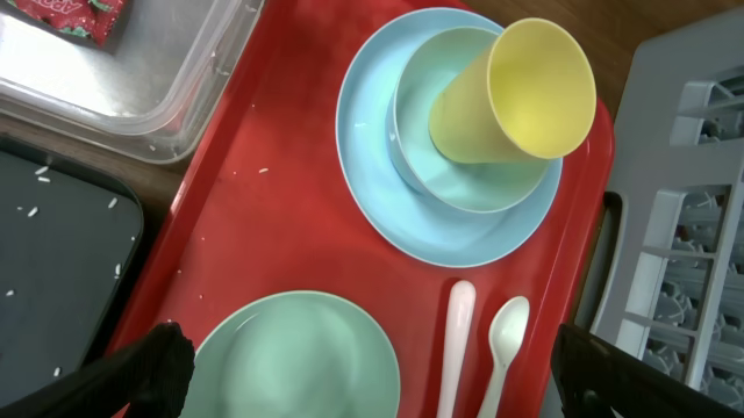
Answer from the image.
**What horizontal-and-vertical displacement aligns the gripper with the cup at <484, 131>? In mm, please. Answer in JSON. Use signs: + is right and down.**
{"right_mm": 62, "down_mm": -20}

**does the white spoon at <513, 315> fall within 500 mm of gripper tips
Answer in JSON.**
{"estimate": true}

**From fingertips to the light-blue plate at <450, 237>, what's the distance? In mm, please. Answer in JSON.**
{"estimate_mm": 196}

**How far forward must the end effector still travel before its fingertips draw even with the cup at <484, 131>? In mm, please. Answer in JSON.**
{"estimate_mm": 134}

